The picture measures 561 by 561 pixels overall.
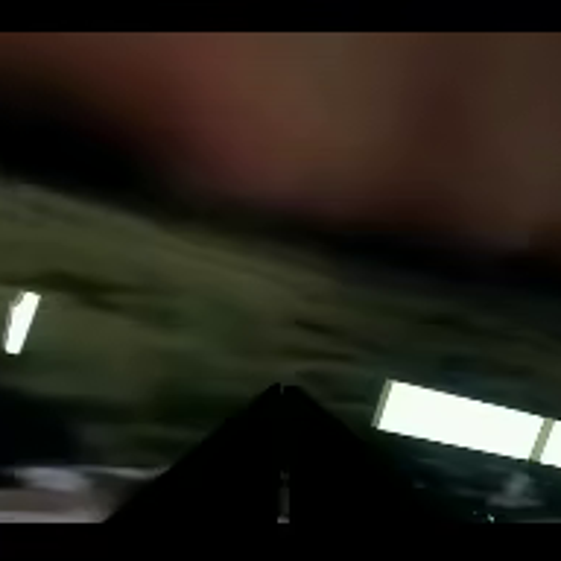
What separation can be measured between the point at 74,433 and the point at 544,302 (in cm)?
34.0

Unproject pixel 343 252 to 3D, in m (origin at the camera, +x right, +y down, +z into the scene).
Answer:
(0.040, -0.018, 0.453)

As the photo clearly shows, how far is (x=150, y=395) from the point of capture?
16.58 inches

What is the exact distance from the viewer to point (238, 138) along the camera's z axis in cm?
41.9

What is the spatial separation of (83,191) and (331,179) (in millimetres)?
152

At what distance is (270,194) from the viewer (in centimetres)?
43.1

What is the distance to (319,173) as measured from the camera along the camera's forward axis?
440mm

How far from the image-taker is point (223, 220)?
423 millimetres

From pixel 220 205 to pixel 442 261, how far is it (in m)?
0.161

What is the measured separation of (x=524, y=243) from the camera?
502 mm

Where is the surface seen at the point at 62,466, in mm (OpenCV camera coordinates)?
(-127, 109, 407)

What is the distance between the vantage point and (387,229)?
46.2 centimetres

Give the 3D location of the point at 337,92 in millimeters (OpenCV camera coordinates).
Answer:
(35, -117, 437)

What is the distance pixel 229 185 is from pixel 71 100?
0.330 feet

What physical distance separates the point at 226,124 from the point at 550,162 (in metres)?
0.239

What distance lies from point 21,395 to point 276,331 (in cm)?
15.5

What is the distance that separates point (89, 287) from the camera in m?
0.400

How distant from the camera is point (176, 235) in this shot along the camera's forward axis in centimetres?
41.4
